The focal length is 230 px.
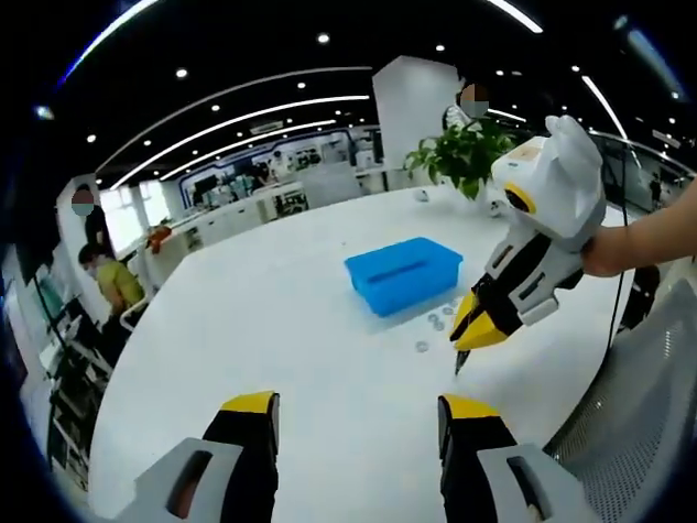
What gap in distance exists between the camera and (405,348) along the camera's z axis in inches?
10.49

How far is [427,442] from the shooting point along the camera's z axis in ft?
0.50

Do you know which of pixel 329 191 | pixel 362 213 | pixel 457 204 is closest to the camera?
pixel 457 204

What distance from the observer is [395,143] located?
122.04 inches

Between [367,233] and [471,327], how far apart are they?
512 mm

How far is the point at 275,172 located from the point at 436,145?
459.9 cm

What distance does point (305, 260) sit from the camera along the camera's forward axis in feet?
1.87

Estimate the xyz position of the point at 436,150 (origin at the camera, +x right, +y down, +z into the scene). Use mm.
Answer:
(282, -373, 664)

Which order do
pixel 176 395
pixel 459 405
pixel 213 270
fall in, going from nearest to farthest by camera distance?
pixel 459 405, pixel 176 395, pixel 213 270

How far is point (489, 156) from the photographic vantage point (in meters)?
0.54

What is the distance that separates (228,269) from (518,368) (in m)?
0.72

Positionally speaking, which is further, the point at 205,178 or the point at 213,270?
the point at 205,178

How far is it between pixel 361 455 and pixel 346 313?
0.22 meters

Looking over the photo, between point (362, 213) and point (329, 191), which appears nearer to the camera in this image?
point (362, 213)

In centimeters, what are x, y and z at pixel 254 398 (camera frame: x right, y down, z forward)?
(-4.4, 6.2, 8.7)

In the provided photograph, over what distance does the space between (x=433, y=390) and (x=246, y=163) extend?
5.37m

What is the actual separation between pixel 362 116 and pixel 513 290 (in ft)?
17.02

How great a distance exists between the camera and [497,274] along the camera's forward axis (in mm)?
164

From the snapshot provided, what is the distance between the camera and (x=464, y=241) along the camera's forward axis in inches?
20.00

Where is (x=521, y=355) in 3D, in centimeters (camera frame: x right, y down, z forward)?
(20.8, 10.8, 20.5)

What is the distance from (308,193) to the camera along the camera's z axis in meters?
1.69

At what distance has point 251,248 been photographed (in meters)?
0.77

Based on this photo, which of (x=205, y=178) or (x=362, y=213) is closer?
(x=362, y=213)
